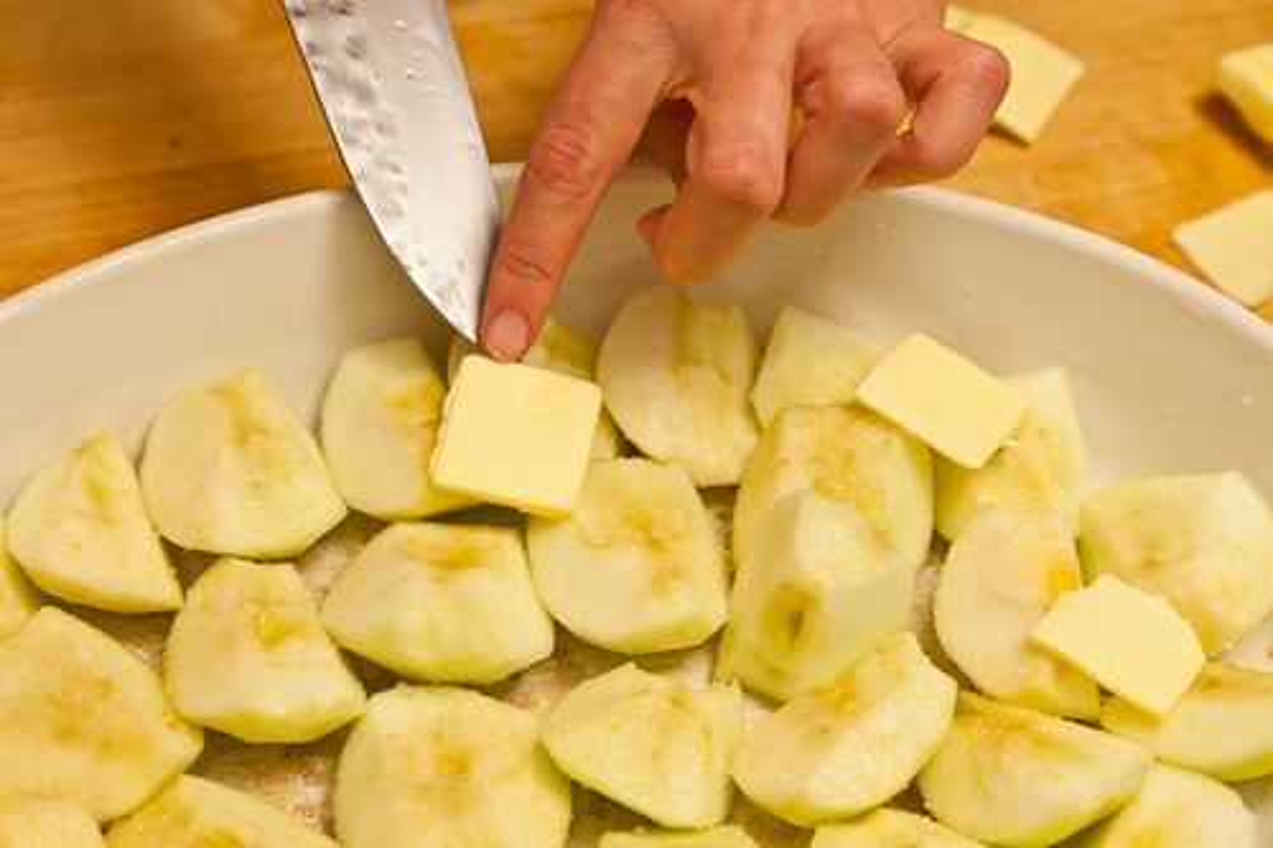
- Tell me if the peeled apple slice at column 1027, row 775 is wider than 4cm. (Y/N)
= N
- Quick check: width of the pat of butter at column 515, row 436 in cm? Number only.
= 3.3
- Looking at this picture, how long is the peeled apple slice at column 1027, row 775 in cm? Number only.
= 4.7
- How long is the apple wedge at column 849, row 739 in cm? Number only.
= 4.9
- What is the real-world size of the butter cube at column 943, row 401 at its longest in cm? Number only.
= 3.6
